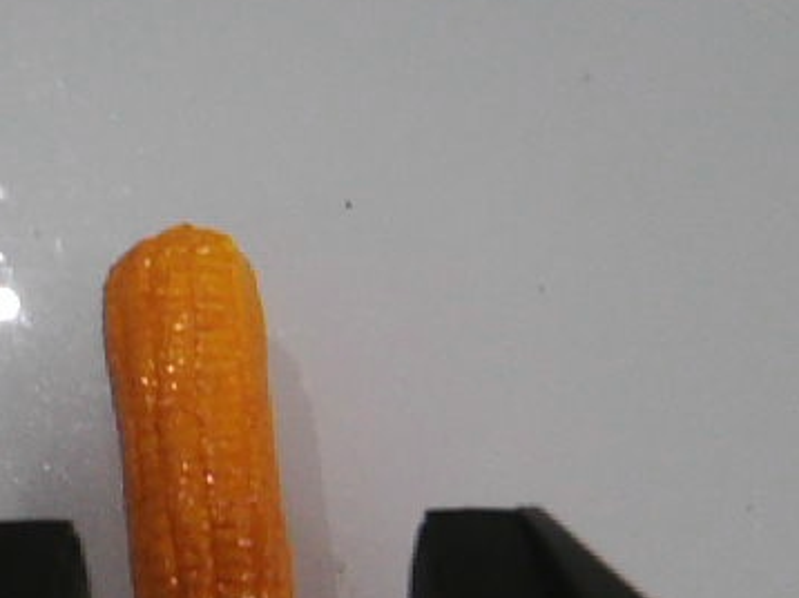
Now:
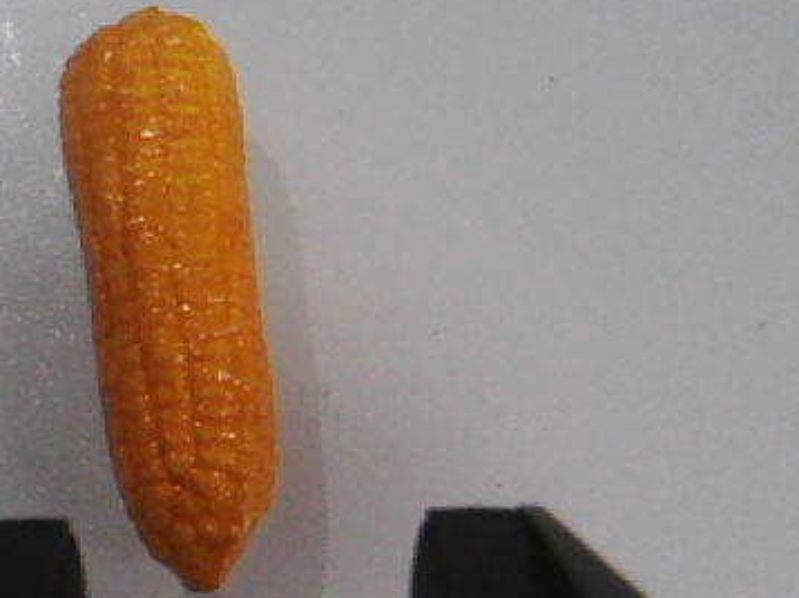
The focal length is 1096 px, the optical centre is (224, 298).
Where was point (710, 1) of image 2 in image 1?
[677, 223]
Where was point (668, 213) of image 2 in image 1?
[651, 407]
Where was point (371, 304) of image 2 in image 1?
[381, 487]
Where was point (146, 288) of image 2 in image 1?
[175, 461]
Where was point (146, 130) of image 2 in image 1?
[178, 324]
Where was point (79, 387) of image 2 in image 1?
[110, 562]
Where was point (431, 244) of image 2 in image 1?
[436, 433]
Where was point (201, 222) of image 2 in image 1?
[226, 402]
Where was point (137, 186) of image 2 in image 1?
[169, 371]
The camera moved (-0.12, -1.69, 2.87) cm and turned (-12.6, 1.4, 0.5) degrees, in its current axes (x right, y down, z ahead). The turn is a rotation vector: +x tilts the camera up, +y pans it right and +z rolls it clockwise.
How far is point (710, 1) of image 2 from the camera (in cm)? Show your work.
Same point in image 1: (677, 223)
Lens distortion: small
Corrected for the turn = (677, 223) rotated by (12.6, -1.4, -0.5) degrees = (662, -29)
Parallax in x = 662 - 710 = -48 px
Pixels from centre = 662 - 224 = 438 px
Depth = (focal length · move right - pixels from centre · move ahead) / parallax = (1096 · (-0.12) - 438 · 2.87) / (-48) = (-131.52 - 1257.06) / (-48) = -1388.58 / (-48) = 28.9 cm
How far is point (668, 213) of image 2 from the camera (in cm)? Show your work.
Same point in image 1: (651, 407)
Lens distortion: small
Corrected for the turn = (651, 407) rotated by (12.6, -1.4, -0.5) degrees = (621, 161)
Parallax in y = 161 - 213 = -52 px
Pixels from centre = 161 - 298 = -137 px
Depth = (focal length · move down - pixels from centre · move ahead) / parallax = (1096 · (-1.69) - (-137) · 2.87) / (-52) = (-1852.24 - (-393.19)) / (-52) = -1459.05 / (-52) = 28.1 cm
